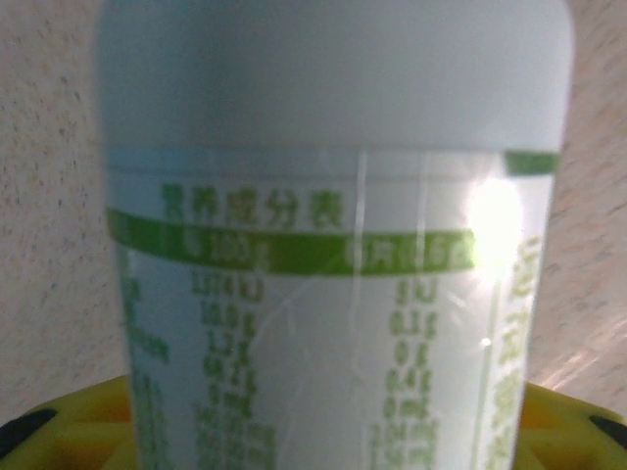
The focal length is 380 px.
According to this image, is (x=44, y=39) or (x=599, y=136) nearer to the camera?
(x=599, y=136)

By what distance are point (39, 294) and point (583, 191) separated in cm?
28.6

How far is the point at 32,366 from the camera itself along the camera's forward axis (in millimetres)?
240

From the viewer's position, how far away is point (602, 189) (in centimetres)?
13.9

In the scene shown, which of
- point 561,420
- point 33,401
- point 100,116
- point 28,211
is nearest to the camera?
point 561,420

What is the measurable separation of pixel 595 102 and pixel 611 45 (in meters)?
0.019

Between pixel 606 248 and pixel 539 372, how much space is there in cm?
5.6

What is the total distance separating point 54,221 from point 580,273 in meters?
0.263

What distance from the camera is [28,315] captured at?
0.769 ft

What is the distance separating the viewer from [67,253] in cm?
21.8

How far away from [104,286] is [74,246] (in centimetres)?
2.9

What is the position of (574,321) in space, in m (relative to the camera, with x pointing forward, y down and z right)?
(0.147, 0.034, 0.102)

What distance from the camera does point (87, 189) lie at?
0.680 ft

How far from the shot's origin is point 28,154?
0.216 m

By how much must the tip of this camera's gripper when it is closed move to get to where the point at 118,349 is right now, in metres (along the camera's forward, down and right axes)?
(0.125, 0.032, -0.114)

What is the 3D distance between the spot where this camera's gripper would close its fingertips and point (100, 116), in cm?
18.2

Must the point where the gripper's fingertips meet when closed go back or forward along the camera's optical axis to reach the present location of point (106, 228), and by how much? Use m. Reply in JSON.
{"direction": "forward", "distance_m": 0.114}

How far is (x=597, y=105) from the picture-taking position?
0.445ft

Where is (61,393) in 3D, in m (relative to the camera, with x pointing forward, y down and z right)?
(0.236, 0.099, -0.158)

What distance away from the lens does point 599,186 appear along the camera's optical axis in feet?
0.456

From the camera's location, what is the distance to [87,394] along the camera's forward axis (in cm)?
6.9

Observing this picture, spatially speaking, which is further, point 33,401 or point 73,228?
point 33,401

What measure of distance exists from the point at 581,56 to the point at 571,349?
11.0 cm

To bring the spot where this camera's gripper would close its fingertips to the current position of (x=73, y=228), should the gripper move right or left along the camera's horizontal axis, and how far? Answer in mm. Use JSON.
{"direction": "left", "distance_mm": 137}

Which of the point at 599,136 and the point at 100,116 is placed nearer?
the point at 599,136

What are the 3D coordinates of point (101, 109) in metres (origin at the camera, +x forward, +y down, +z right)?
(0.197, -0.065, -0.111)

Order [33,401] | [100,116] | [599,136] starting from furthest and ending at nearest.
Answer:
[33,401], [100,116], [599,136]
